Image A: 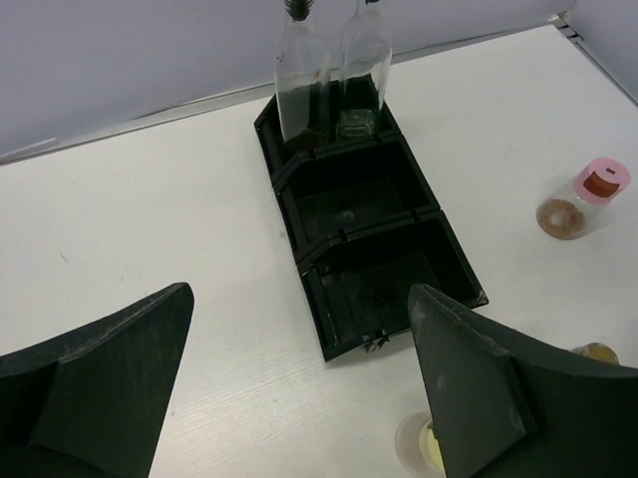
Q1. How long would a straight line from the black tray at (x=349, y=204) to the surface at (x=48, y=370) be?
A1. 487 millimeters

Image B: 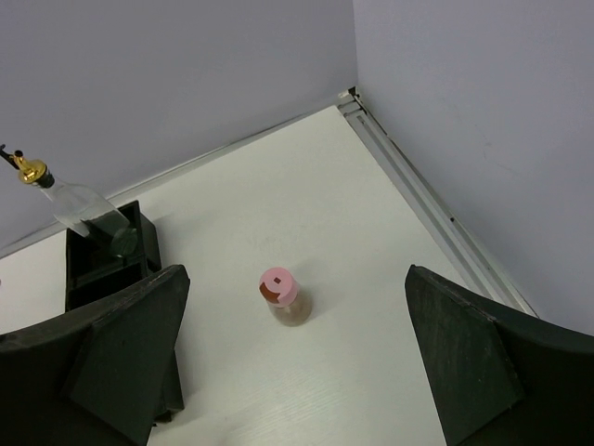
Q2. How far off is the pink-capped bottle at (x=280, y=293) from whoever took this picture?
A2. 479 millimeters

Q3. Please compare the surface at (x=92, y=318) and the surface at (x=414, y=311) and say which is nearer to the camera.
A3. The surface at (x=92, y=318)

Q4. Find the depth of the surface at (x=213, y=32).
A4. 603 millimeters

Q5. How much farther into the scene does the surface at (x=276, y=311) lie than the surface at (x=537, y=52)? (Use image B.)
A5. 201 millimeters

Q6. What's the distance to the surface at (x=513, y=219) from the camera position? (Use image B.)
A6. 494 millimeters

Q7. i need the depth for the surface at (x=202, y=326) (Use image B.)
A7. 589 millimeters

